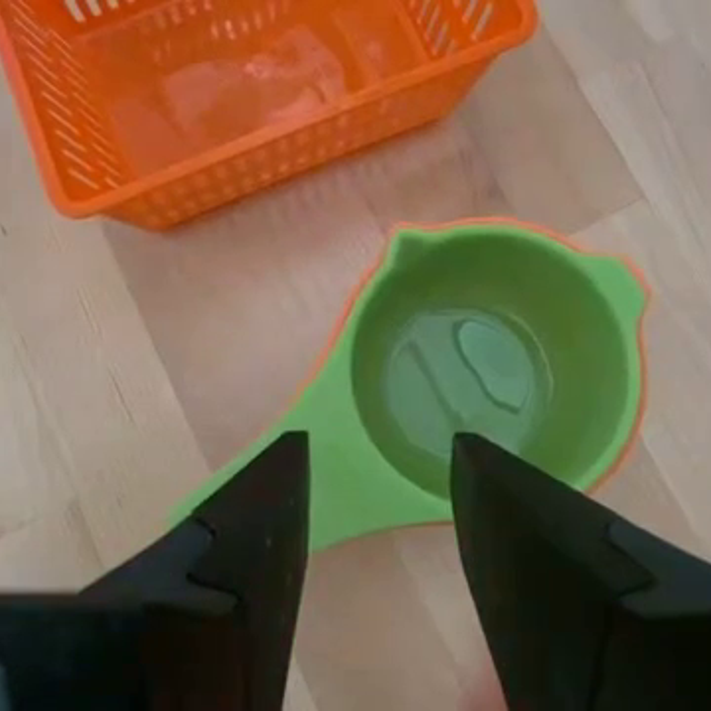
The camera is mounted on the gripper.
Which item is closer to the fingertips of the robot's gripper, the orange cup at 634,380 or the green cup at 498,376? -> The orange cup
Which is it in the photo: is the green cup at 498,376 to the left or to the right of the orange basket at 269,89? -> Right
With this view, which vertical direction should the gripper go to line up with the orange basket at 269,89? -> Up
If the camera-carrying gripper advances 300 millimeters, do the fingertips stop short of the point even with the orange basket at 269,89? True or false? -> False
